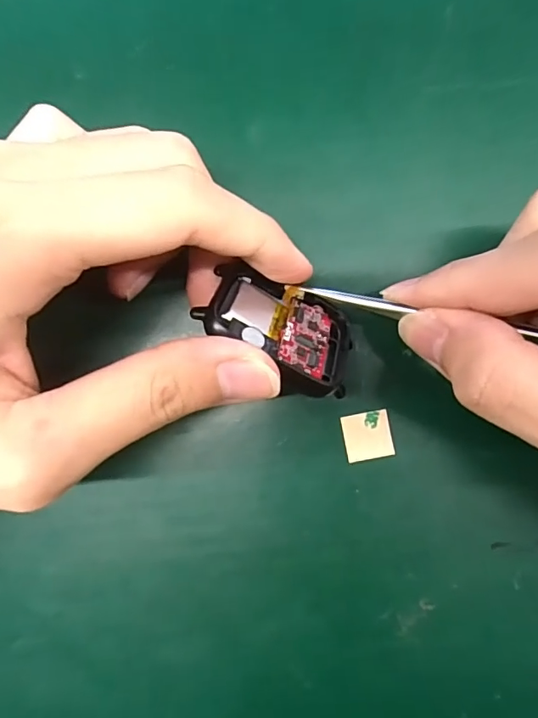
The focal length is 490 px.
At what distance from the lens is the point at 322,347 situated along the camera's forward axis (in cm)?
14.8

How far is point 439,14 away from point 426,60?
0.052ft

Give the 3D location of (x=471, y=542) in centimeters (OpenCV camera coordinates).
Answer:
(6.7, 6.1, 16.2)

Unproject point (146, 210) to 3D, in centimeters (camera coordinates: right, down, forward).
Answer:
(-2.8, -3.4, 11.1)

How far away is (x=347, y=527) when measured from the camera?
0.535 ft

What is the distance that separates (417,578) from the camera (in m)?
0.16

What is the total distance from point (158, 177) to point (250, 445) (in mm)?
89

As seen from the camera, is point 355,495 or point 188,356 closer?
point 188,356

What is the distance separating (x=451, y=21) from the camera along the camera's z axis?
165 millimetres

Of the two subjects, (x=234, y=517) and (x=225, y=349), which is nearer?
(x=225, y=349)

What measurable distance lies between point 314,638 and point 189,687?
0.146 ft

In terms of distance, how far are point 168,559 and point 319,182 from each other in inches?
5.42

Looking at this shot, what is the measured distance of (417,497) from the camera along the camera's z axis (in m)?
0.16

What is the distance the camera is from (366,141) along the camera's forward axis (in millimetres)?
167

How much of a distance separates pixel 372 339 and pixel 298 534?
2.73 inches

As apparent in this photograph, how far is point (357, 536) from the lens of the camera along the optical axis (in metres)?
0.16

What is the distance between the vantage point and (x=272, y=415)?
0.16m

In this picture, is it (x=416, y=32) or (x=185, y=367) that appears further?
(x=416, y=32)

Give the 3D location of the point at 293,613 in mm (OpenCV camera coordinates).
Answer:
(8, 84, 161)

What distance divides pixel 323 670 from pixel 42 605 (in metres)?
0.10

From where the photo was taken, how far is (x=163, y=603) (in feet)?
0.54
